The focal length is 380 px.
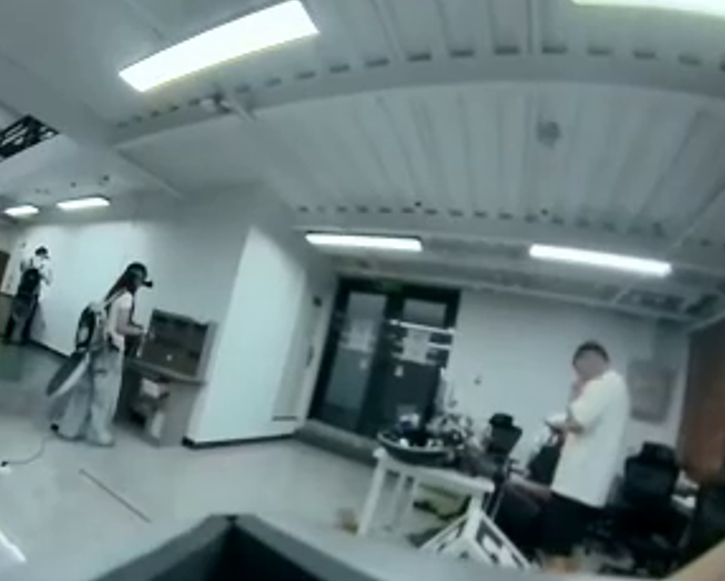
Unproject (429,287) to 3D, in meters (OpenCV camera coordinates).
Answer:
(0.929, -0.038, 5.587)

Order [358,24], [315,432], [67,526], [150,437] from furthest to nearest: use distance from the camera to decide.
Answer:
[315,432] → [150,437] → [358,24] → [67,526]

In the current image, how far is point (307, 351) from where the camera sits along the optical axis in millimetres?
5214

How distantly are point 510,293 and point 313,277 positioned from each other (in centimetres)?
266.1

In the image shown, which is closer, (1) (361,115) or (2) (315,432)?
(1) (361,115)

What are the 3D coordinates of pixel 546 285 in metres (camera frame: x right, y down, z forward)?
(2.342, -0.088, 5.076)

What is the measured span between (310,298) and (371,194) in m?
1.730

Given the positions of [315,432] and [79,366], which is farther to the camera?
[315,432]

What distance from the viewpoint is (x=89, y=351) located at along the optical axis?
255.8 centimetres

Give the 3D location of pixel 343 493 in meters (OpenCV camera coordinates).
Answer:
(-0.087, 1.991, 3.564)

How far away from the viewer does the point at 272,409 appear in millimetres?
4551

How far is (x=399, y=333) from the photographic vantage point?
5.512 metres

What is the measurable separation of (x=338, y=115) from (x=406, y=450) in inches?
92.37

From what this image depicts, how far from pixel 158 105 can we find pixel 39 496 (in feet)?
10.165

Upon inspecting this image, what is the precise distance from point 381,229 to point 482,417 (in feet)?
9.100

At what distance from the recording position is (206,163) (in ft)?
12.072

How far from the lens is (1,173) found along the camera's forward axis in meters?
3.763

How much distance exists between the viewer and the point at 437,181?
11.882 ft

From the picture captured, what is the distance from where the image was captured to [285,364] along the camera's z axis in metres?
4.724

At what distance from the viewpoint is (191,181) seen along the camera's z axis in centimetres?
411.6

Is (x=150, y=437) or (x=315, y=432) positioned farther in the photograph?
(x=315, y=432)

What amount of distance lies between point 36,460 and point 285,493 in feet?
6.796

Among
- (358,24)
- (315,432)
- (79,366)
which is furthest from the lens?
(315,432)
